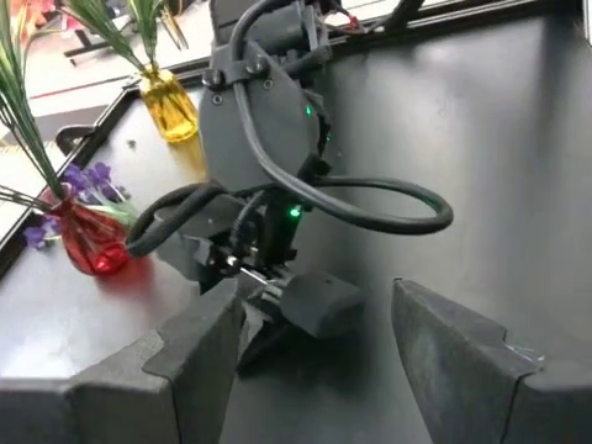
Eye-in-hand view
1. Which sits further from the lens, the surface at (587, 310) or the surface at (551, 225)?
The surface at (551, 225)
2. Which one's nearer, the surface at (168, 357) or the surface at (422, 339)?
The surface at (168, 357)
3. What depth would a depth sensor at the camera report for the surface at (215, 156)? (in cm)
21.7 centimeters
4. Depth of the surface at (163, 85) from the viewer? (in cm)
55.6 centimeters
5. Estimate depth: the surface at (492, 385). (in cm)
6.4 centimeters
